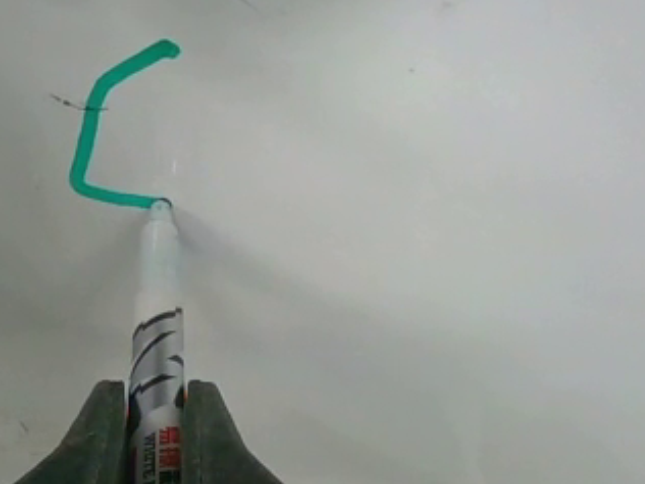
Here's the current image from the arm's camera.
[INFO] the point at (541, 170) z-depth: 194 mm
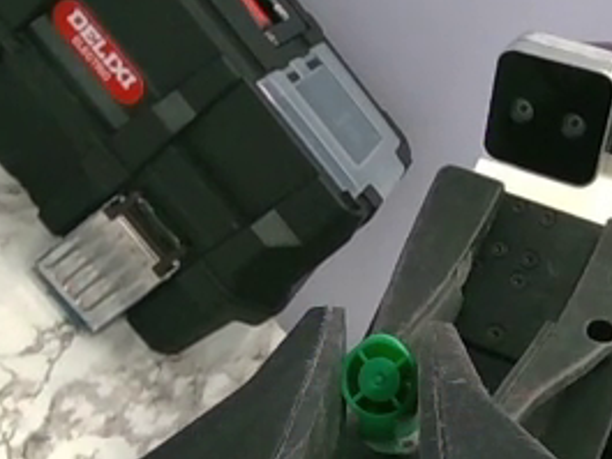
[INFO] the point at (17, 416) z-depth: 596 mm
